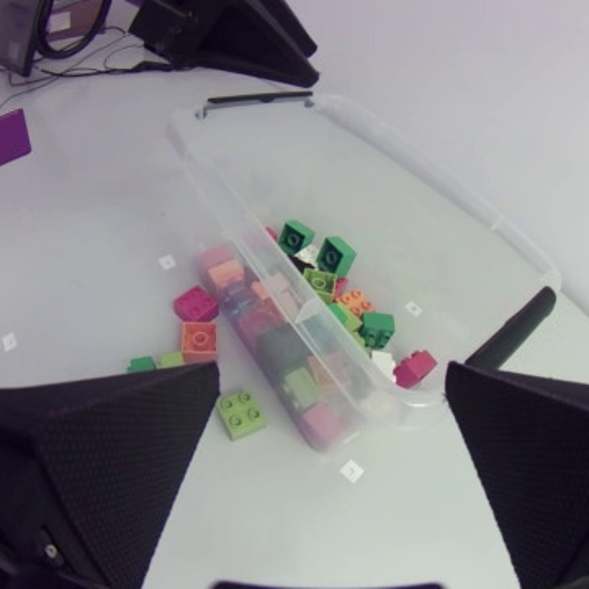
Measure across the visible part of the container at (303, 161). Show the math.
Physical size ≈ 23.2 cm
Edge pixels: (242, 340), (412, 147)
Apparent size = sqrt((412 - 242)^2 + (340 - 147)^2) = 257 px
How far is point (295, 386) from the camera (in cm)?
29.7
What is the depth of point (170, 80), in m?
0.72
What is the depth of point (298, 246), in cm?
41.3
